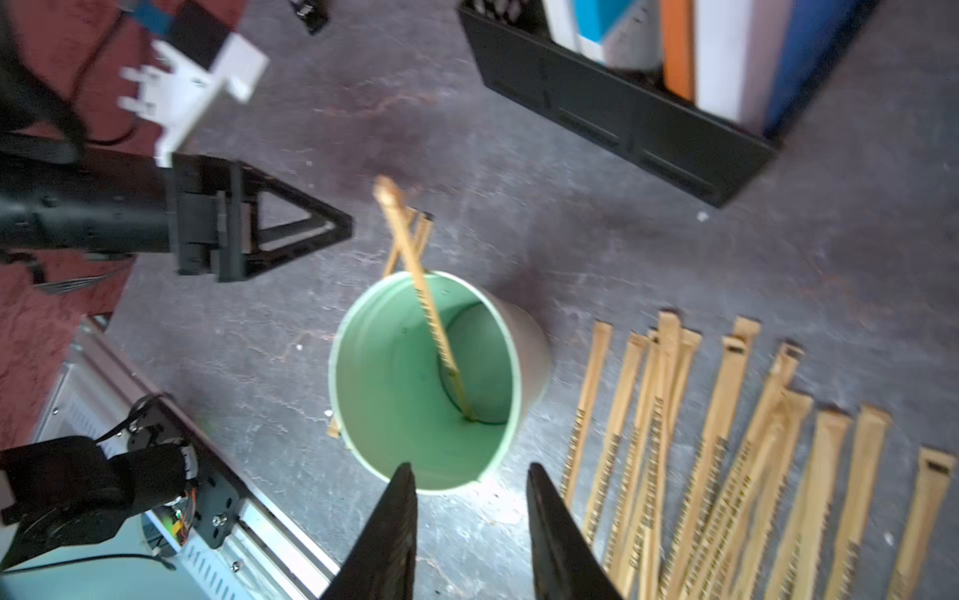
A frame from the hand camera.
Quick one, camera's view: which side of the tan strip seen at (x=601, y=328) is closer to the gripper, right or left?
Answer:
Left
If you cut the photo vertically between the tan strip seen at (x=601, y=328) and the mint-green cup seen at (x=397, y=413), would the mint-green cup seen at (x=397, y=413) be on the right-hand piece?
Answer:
No
